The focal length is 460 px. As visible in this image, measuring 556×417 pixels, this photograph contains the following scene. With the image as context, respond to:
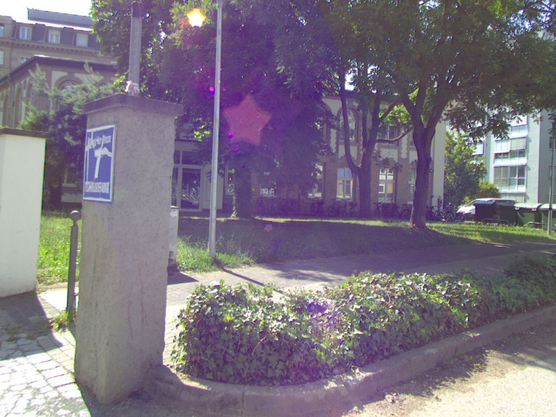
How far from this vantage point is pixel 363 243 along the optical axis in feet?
37.3

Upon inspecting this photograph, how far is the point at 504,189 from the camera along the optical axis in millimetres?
55929

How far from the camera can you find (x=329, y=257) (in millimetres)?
9513

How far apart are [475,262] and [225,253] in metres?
5.23

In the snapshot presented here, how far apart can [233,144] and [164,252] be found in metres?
7.17

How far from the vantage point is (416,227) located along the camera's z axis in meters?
16.0

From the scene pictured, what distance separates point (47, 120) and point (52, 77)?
679cm

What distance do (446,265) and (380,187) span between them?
22.1 metres

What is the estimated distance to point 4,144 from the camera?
513cm

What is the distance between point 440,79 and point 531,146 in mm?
46158

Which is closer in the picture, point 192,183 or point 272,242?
point 272,242

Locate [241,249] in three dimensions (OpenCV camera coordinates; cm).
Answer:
(-71, 75, 899)

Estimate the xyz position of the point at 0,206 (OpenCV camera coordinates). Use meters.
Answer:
(-3.20, -0.02, 5.15)

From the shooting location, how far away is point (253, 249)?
9.45 metres

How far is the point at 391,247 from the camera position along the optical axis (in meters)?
11.5

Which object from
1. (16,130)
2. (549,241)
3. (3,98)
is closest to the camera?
(16,130)

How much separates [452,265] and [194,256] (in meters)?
4.92

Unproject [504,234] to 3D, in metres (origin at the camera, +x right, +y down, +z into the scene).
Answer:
(8.03, 0.87, 17.16)

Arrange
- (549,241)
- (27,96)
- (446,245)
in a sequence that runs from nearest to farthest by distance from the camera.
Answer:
(446,245) → (549,241) → (27,96)

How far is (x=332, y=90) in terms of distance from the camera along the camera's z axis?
65.3 ft

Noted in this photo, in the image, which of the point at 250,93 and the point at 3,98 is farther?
the point at 3,98

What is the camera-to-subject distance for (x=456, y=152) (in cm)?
4526

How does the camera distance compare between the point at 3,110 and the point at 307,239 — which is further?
the point at 3,110
